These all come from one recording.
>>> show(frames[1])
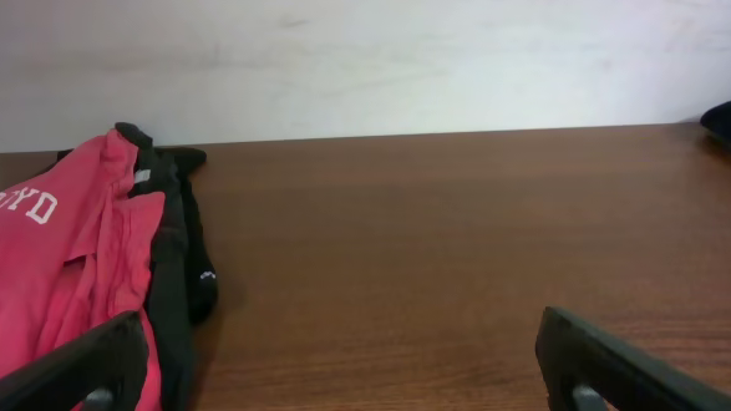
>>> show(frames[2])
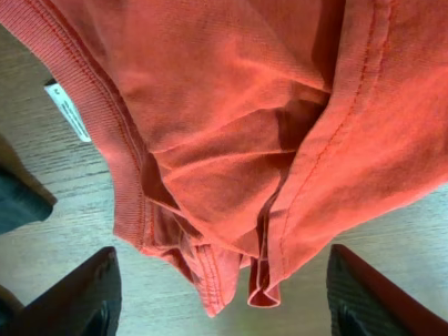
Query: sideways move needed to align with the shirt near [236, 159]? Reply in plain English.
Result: 0.5 centimetres to the right or so.
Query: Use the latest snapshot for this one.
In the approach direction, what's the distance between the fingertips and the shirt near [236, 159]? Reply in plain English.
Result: 5.8 centimetres more.
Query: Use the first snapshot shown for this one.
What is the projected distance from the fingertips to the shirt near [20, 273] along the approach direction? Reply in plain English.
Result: The shirt near [20, 273] is 18.0 centimetres ahead.
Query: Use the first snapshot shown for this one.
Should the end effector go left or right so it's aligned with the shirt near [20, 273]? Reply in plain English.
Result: The shirt near [20, 273]? left.
